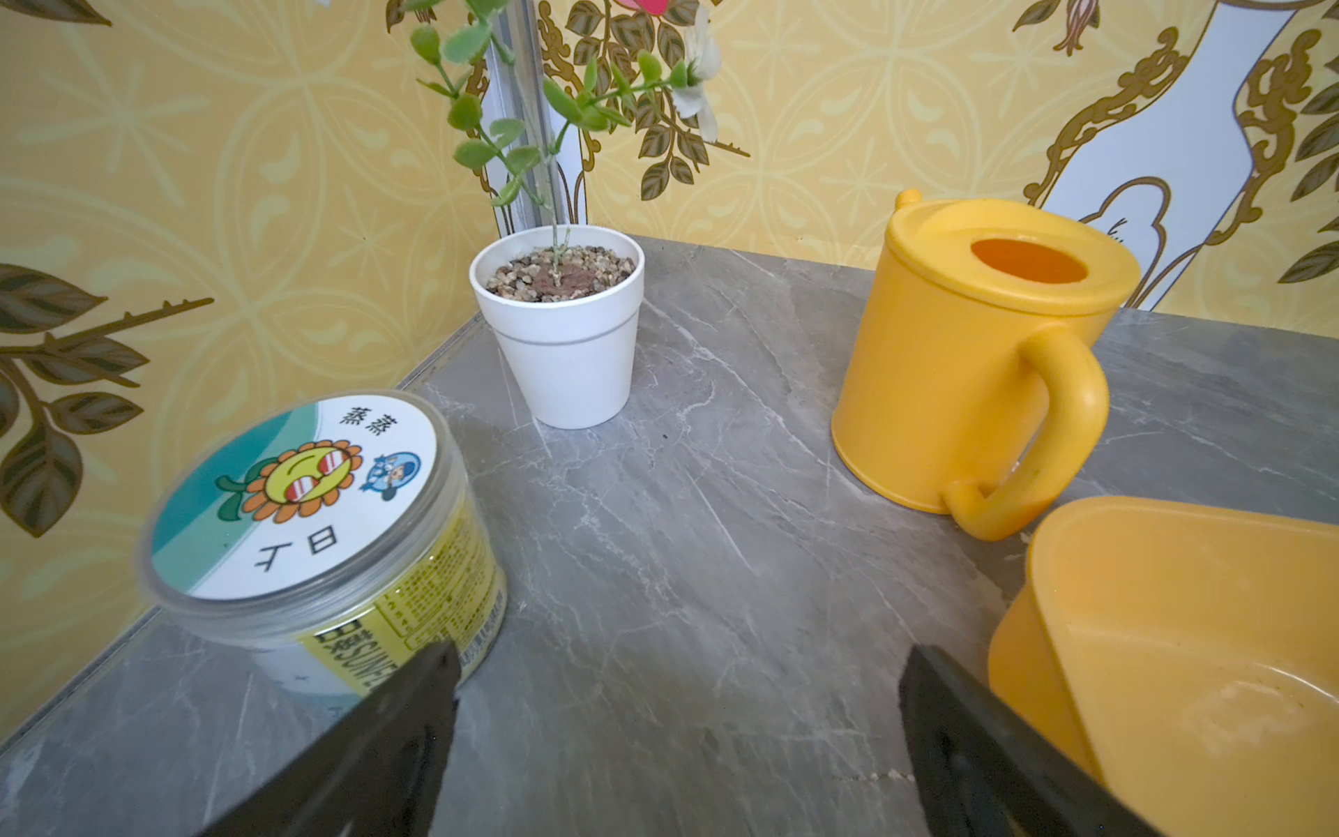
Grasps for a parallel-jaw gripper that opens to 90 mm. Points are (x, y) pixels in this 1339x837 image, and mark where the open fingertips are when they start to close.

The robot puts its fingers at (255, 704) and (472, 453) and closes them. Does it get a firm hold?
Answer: Yes

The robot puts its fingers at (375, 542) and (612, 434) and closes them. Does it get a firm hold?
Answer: No

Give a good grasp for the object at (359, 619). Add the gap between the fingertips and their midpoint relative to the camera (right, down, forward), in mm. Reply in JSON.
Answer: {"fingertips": [[183, 649], [469, 460]], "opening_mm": 90, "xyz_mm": [-109, 42, 158]}

